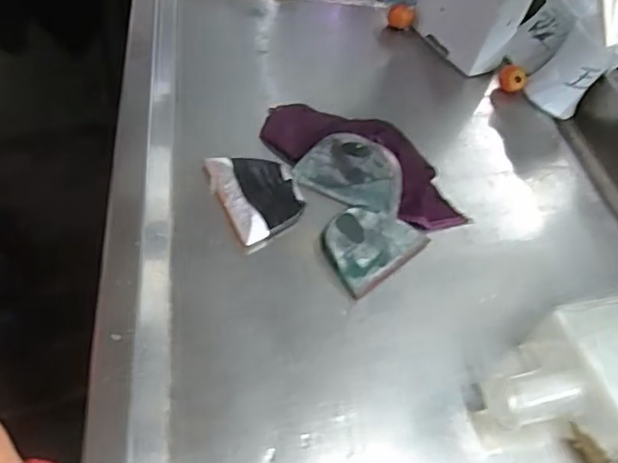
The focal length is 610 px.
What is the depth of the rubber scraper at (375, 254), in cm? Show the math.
Edge pixels: (347, 293), (424, 233)
True size: about 7.2 cm
Apparent size = sqrt((424 - 347)^2 + (293 - 233)^2) = 98 px
Distance = focal length * true size / apparent size = 610 * 7.2 / 98 = 44.8 cm
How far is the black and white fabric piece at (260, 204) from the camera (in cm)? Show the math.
Edge pixels: (209, 158), (259, 248)
True size: about 7.8 cm
Apparent size = sqrt((259 - 209)^2 + (248 - 158)^2) = 103 px
Distance = focal length * true size / apparent size = 610 * 7.8 / 103 = 46.2 cm
